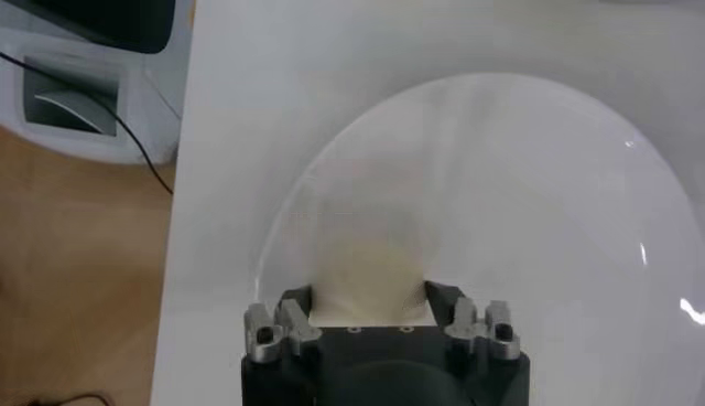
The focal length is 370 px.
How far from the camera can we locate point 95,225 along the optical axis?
38.34 inches

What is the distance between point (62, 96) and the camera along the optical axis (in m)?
0.729

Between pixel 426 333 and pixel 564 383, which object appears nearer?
pixel 426 333

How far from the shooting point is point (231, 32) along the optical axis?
0.234 metres

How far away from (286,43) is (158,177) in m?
0.777

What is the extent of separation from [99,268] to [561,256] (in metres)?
1.115

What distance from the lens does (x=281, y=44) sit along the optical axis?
238 mm

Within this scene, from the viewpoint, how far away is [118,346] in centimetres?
99.6

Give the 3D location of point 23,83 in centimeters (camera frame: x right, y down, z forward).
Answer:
(-65.8, -24.4, 71.7)

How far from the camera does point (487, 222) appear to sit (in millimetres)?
254

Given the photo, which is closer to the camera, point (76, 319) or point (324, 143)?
point (324, 143)

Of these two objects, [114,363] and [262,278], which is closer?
[262,278]

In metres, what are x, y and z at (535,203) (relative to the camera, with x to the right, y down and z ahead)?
(0.126, -0.003, 0.256)

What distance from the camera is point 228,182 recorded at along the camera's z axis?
23.7 centimetres

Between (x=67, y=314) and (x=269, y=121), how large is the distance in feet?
3.570

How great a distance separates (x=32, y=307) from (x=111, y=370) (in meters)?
0.264

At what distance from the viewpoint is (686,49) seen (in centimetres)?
27.2

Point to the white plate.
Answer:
[529, 198]
